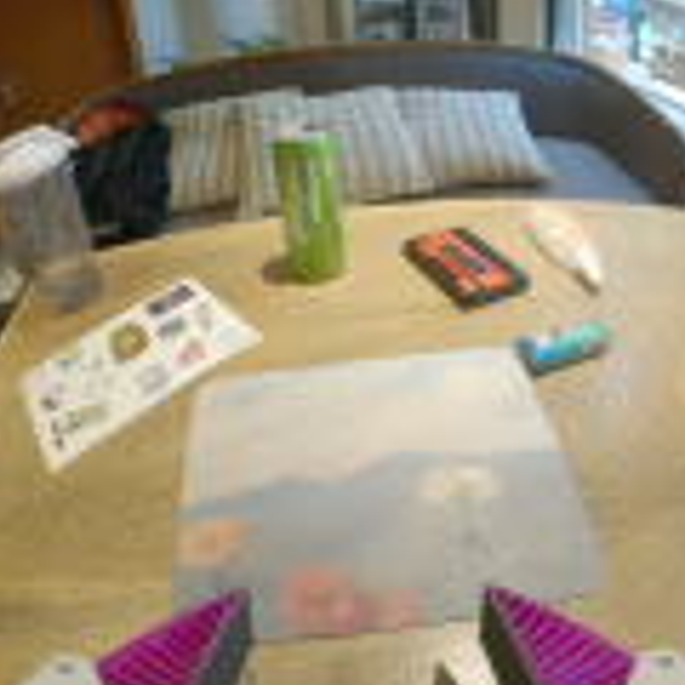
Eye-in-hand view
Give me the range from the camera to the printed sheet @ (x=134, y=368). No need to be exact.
17 inches.
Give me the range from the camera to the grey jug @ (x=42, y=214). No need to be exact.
17 inches.
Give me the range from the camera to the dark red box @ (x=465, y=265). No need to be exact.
19 inches.
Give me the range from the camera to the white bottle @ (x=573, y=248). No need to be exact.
19 inches.
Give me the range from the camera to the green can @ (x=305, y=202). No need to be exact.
17 inches.
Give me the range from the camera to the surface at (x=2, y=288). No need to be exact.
93 inches.
